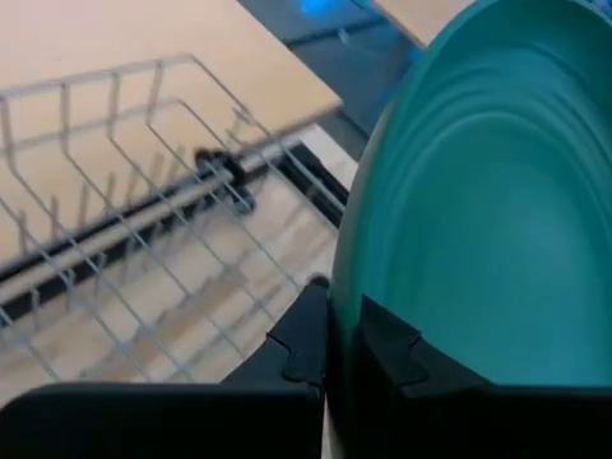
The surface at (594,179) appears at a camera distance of 7.4 inches.
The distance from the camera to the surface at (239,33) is 38.6 inches.
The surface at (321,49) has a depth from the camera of 105.8 inches.
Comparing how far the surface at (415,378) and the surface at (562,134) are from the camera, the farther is the surface at (562,134).
